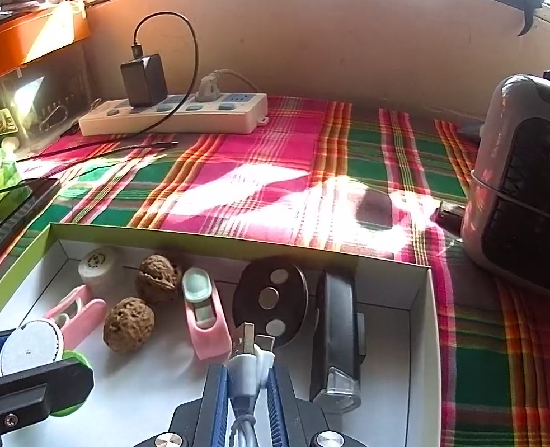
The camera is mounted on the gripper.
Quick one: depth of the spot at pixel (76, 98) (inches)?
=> I'd estimate 20.4 inches.
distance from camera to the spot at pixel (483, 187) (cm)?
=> Depth: 17.9 centimeters.
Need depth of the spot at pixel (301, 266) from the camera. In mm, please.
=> 175 millimeters or so.
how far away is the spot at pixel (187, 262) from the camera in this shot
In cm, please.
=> 19.5 centimeters.
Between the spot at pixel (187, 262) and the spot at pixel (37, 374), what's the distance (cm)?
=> Straight line: 11.5 centimeters.
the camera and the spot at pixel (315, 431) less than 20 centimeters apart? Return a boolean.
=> true
